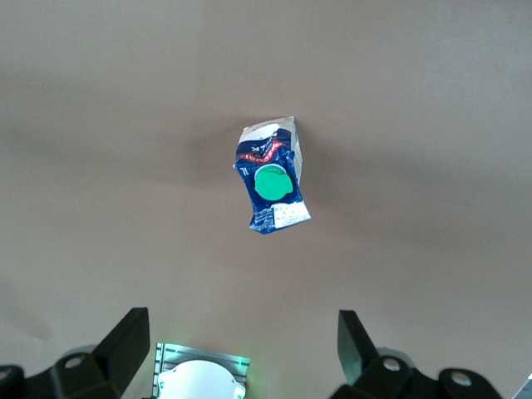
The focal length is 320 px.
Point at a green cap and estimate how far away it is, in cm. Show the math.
Position in the image: (272, 180)
Opposite edges: (262, 167), (281, 197)
Size in pixels = √((281 − 262)² + (197 − 167)²) = 36 px
Actual size ≈ 3.3 cm
Distance from the camera = focal length × actual size ÷ size in pixels = 320 × 3.3 ÷ 36 = 29.3 cm
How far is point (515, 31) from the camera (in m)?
0.407
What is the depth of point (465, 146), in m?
0.469
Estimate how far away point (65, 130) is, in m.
0.480
